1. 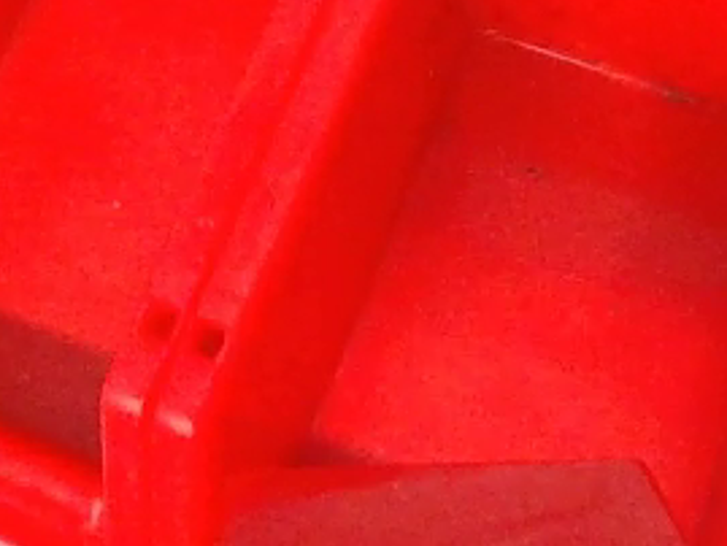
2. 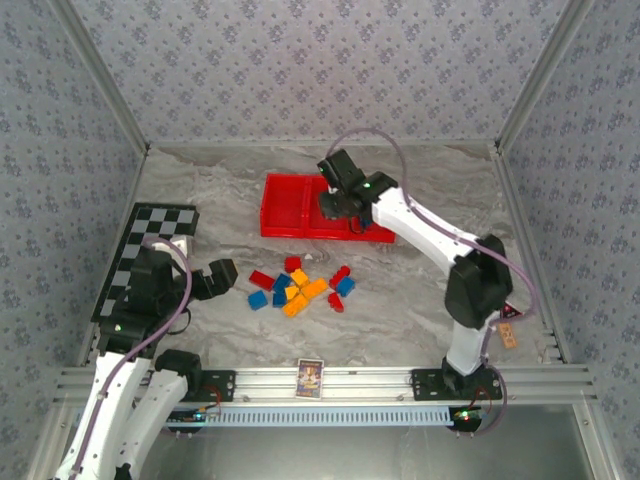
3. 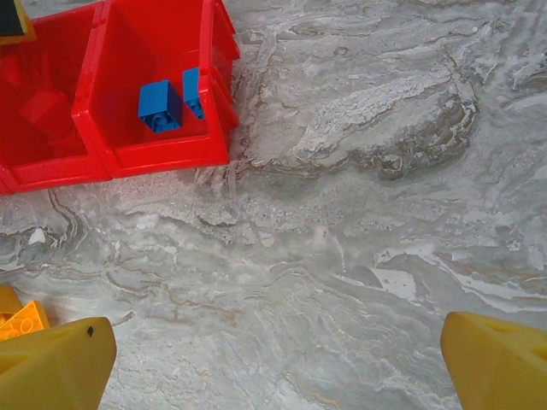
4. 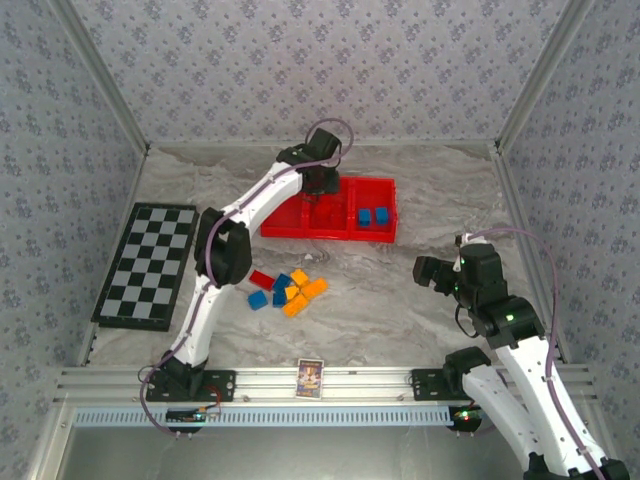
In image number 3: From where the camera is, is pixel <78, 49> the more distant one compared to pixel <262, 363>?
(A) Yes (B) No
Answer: A
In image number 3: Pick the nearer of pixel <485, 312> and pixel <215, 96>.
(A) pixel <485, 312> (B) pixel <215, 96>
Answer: A
